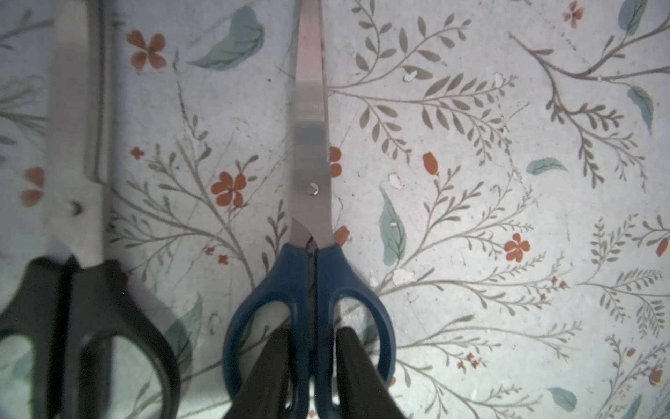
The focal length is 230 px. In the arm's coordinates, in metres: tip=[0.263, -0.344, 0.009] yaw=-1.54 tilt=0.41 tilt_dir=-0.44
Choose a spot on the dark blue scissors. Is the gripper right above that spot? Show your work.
Dark blue scissors: at (311, 145)
Spot straight below the gripper: (322, 339)
Gap right in the image: about -0.004 m
Gap up in the image: about 0.073 m
Image right, in the arm's axes = (cos(yaw), sin(yaw)) = (cos(-1.54), sin(-1.54)) = (0.031, -1.000)
Image up, in the arm's axes = (-sin(yaw), cos(yaw)) = (1.000, 0.031)
Move = gap right * image right + gap up * image up = -0.004 * (0.031, -1.000) + 0.073 * (1.000, 0.031) = (0.073, 0.006) m
Target = tip + move = (0.263, -0.344) + (0.073, 0.006) = (0.336, -0.338) m
Length of the move = sqrt(0.073^2 + 0.006^2) = 0.073 m
Lined up (within 0.02 m)? 0.073 >= 0.02, so no
